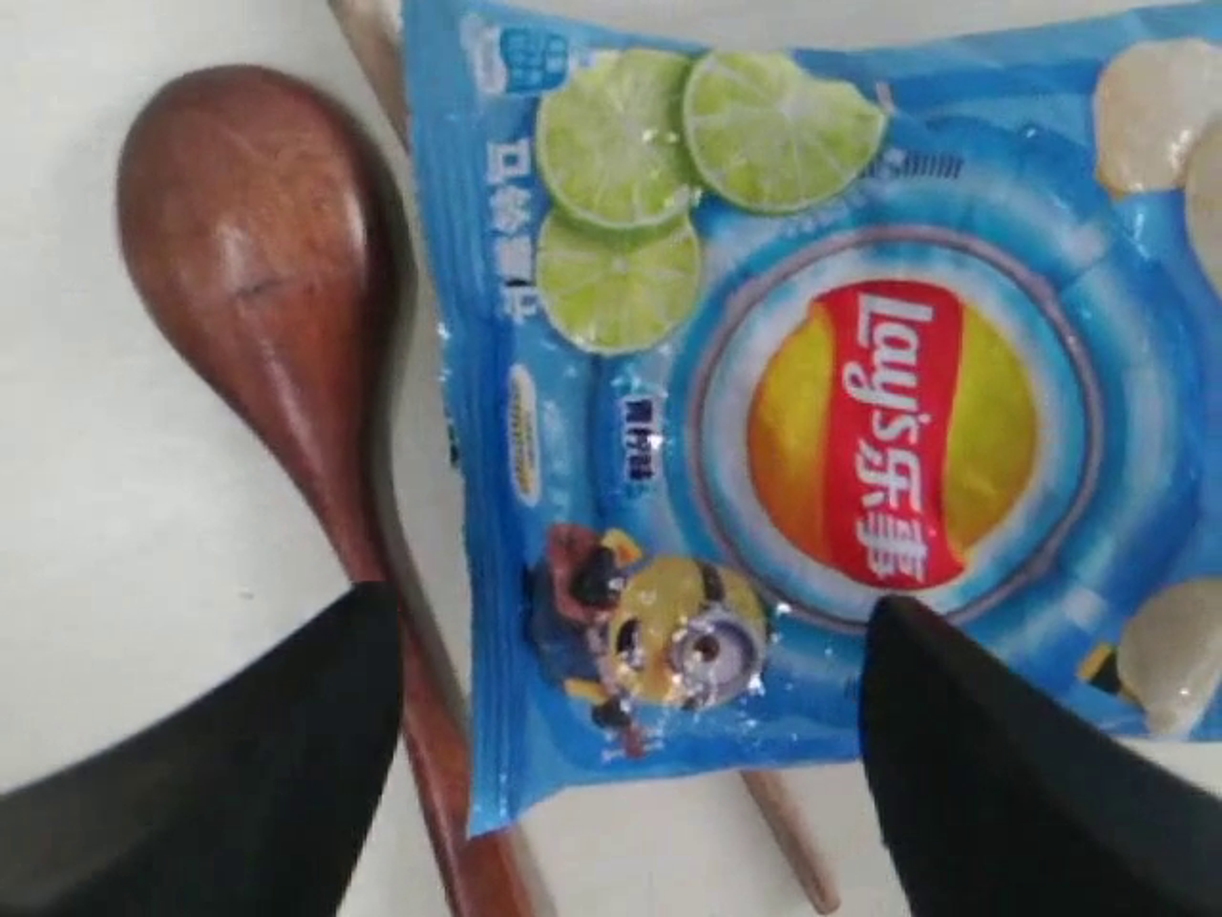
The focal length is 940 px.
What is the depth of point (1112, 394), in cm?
12.8
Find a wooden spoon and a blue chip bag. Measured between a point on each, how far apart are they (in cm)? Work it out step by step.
Wooden spoon: at (252, 218), depth ≈ 13.7 cm
Blue chip bag: at (821, 333), depth ≈ 12.8 cm
Offset across the image ≈ 8.2 cm
Depth offset = 13.7 − 12.8 = 0.9 cm
Straight-line distance = √(offset across the image² + depth offset²) = √(8.2² + 0.9²) = 8.2 cm
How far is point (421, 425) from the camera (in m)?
0.17
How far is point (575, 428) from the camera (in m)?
0.13
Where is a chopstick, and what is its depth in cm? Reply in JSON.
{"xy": [371, 33], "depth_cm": 14.7}
